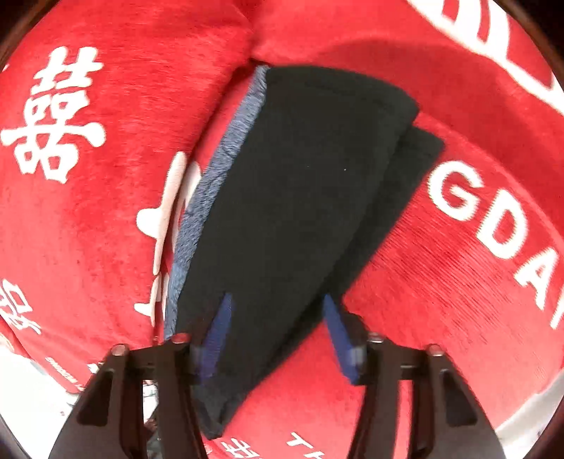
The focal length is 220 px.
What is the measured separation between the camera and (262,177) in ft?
0.504

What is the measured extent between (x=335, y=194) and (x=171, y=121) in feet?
0.641

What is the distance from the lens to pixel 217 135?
20.9 cm

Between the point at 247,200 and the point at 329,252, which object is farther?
the point at 247,200

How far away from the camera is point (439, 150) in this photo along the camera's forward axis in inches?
3.56

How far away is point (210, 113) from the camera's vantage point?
203mm

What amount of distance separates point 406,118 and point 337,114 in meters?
0.044

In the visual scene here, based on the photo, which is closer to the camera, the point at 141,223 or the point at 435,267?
the point at 435,267

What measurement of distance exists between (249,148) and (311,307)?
0.128 metres

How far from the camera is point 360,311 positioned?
0.128 metres

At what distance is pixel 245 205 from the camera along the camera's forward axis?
16.5 cm

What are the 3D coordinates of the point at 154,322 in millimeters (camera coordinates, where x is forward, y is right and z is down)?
(383, -259, 175)

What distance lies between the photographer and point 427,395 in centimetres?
4.8

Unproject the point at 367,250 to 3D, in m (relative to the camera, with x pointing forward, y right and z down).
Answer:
(0.124, 0.055, 0.007)

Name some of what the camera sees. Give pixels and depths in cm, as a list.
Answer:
- pants (300,194): 13.8 cm

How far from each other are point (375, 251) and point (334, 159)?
61 mm

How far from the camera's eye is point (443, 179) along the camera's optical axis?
92 mm
